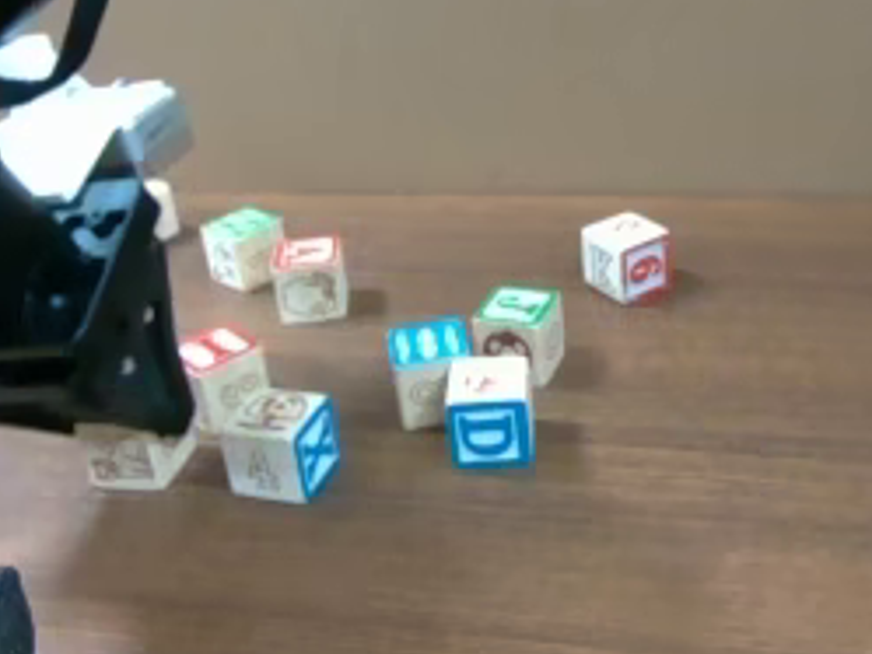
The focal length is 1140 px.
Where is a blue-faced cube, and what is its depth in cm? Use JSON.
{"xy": [488, 389], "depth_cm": 40.9}
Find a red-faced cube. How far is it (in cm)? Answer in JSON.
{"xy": [628, 243], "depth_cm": 51.3}
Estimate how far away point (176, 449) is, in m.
0.426
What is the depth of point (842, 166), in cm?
62.0
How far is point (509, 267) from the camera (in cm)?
56.4
